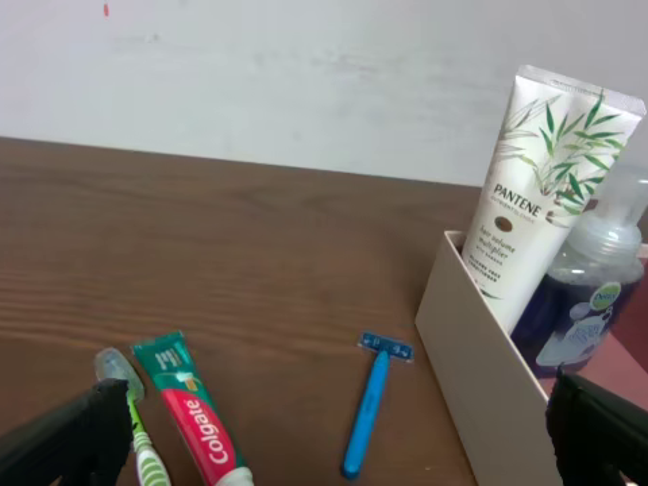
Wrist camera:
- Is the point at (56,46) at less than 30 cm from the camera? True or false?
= False
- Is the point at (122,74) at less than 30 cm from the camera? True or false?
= False
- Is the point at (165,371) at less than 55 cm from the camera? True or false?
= True
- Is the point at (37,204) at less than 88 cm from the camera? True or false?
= True
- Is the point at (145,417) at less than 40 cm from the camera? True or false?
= True
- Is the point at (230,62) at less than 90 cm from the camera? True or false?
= True
